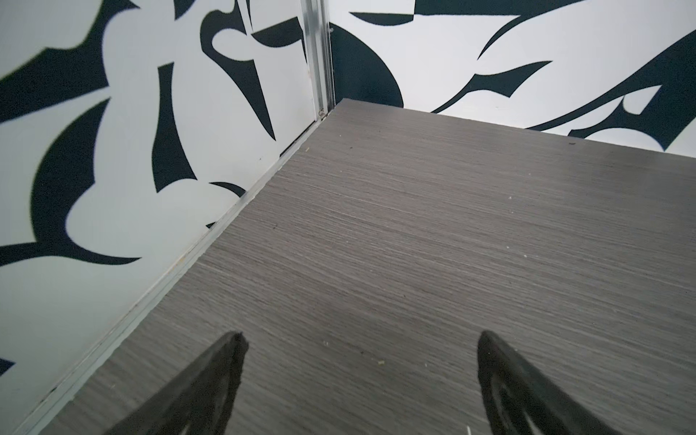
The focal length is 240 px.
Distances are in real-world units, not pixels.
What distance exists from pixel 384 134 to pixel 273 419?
1.080 feet

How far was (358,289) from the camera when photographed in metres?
0.203

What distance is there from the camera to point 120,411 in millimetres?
152

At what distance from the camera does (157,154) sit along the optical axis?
9.42 inches

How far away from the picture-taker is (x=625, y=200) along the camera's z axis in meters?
0.269

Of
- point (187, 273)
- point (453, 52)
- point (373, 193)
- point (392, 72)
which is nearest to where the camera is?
point (187, 273)

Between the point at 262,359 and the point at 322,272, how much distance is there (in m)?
0.073

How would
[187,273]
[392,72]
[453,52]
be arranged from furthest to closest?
[392,72] > [453,52] > [187,273]

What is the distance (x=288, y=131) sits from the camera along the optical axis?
42.6cm

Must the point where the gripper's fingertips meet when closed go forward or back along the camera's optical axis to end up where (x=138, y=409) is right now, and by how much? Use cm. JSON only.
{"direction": "back", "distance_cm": 3.6}

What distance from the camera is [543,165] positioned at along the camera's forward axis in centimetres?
31.3

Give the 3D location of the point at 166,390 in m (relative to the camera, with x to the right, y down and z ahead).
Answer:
(-0.050, 0.044, 0.063)

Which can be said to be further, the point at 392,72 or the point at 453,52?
the point at 392,72

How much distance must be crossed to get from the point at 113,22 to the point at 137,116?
0.065 m

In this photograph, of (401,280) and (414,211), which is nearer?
(401,280)

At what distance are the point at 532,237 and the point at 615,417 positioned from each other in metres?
0.130

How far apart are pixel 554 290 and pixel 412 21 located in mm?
377

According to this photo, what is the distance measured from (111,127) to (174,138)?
0.168 ft

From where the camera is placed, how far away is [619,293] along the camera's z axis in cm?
19.7

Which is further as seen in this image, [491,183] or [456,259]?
[491,183]

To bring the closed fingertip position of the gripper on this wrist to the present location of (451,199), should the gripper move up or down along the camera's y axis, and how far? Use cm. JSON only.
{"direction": "up", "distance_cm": 6.0}

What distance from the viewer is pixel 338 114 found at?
1.358 feet

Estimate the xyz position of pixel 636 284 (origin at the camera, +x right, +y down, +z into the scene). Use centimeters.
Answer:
(23.3, 6.0, 20.2)

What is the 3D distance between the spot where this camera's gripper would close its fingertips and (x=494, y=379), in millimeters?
49

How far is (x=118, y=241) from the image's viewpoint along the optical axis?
0.225 meters

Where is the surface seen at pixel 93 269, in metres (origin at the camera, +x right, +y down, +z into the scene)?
(-0.231, 0.050, 0.213)

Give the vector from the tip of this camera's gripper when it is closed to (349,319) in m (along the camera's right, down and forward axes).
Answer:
(-0.005, 0.029, 0.093)
